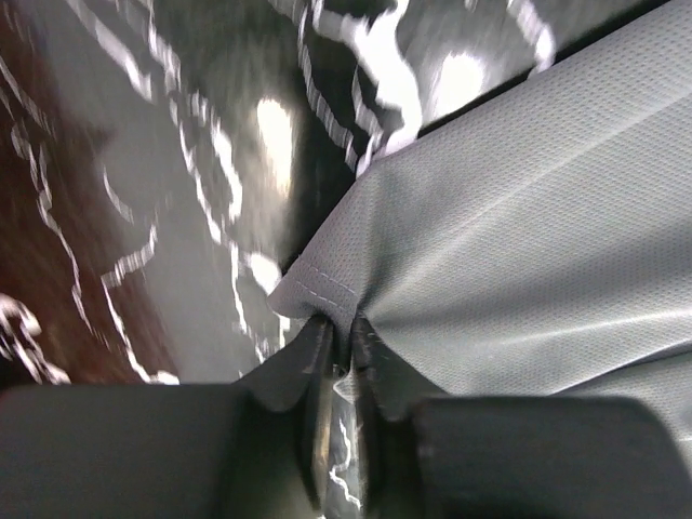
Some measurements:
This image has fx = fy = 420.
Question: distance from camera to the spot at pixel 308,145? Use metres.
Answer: about 0.121 m

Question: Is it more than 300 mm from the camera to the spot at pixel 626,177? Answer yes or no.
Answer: no

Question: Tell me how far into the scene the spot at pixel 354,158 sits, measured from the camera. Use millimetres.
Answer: about 123 mm

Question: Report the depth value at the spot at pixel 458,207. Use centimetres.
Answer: about 12.8 cm

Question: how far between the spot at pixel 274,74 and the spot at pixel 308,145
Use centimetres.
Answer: about 2.1 cm

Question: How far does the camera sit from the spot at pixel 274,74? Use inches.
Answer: about 4.4 in

